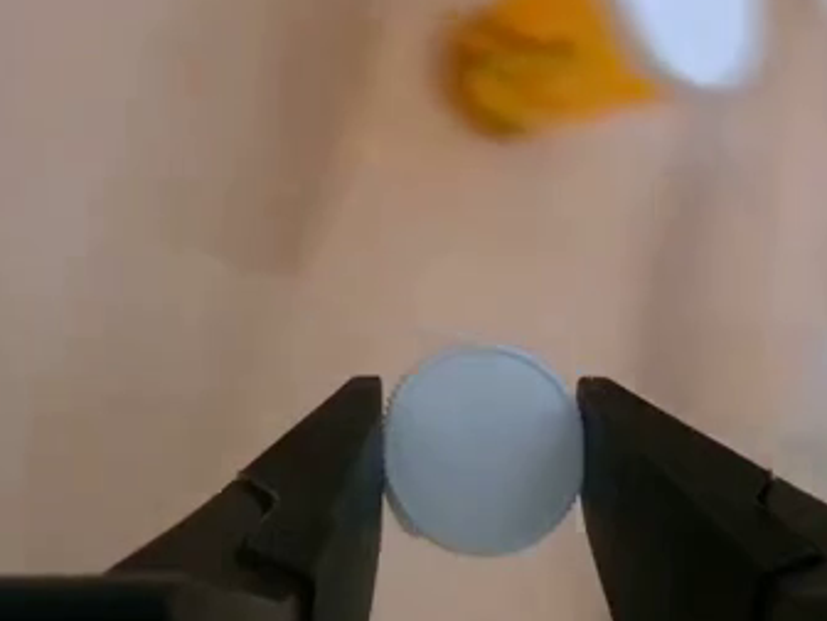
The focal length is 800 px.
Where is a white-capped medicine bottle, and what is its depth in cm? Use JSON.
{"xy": [478, 449], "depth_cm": 9.8}
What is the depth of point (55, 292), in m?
0.159
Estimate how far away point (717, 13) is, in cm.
17.2
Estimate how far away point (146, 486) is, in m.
0.166
